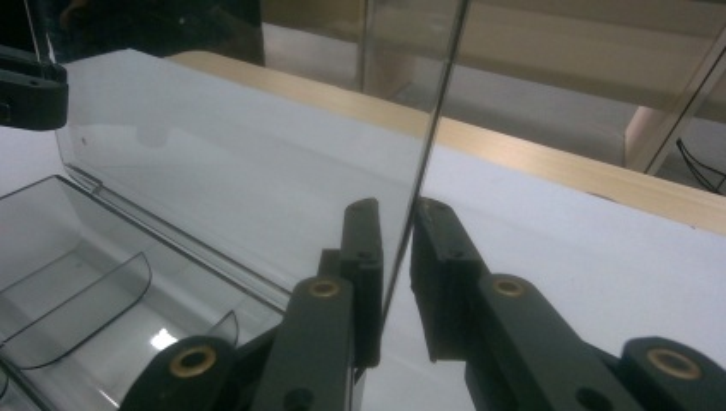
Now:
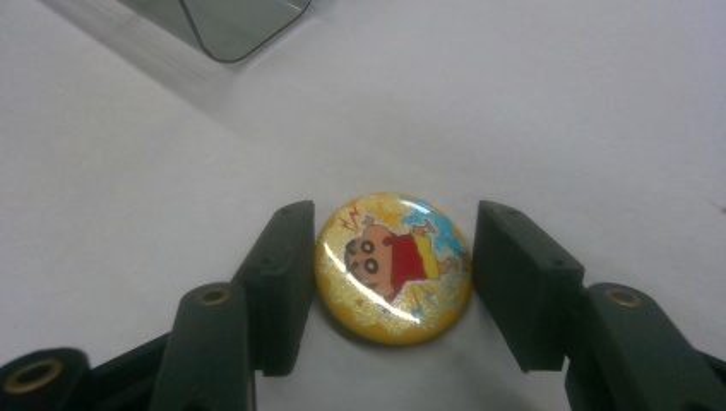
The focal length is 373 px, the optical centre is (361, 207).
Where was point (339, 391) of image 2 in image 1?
out of view
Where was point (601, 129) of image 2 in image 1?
out of view
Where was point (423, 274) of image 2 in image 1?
out of view
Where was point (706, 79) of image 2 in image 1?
out of view
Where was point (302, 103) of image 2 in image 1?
out of view
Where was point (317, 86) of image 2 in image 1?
out of view
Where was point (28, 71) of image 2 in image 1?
out of view
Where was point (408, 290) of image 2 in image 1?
out of view
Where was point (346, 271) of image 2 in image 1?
out of view
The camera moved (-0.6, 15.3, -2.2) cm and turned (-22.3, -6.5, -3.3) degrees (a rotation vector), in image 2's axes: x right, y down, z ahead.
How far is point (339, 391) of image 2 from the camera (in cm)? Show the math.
Match in image 1: out of view, so can't triangulate
Depth by eye: about 9.3 cm
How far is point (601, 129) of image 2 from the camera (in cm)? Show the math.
Match in image 1: out of view, so can't triangulate
Depth by eye: about 13.2 cm
